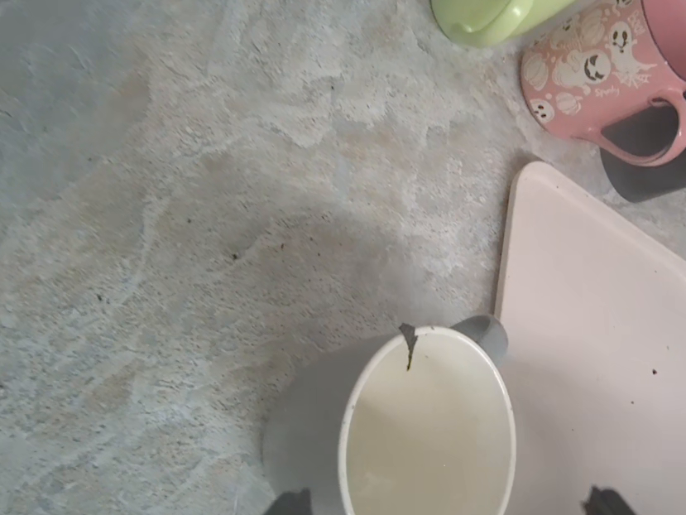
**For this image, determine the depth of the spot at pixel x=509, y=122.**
Roughly 41.4 centimeters from the viewpoint.

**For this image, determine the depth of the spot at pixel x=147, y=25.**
Roughly 29.3 centimeters from the viewpoint.

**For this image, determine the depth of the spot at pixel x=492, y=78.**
Roughly 41.4 centimeters from the viewpoint.

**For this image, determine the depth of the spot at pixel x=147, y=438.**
Roughly 26.4 centimeters from the viewpoint.

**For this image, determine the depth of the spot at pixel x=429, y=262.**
Roughly 35.0 centimeters from the viewpoint.

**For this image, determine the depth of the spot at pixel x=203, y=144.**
Roughly 29.7 centimeters from the viewpoint.

